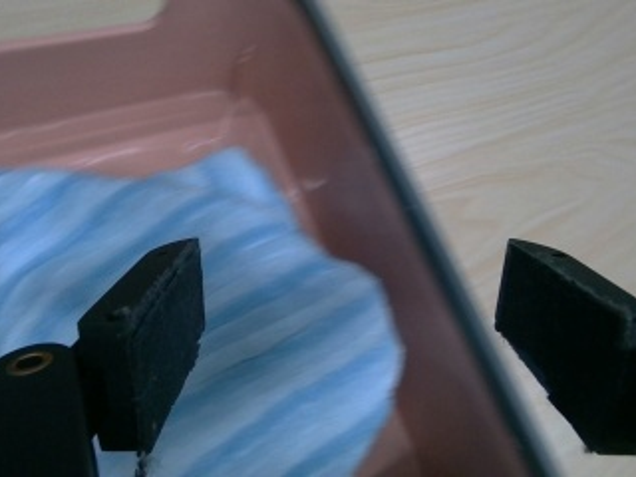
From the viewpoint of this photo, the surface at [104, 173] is 23 cm away.
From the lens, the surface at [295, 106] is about 22 cm away.
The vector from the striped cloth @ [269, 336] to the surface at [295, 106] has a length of 13 cm.
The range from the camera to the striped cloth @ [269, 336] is 14 cm.
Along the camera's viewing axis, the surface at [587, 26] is 37 cm out.
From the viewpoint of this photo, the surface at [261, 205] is 15 cm away.
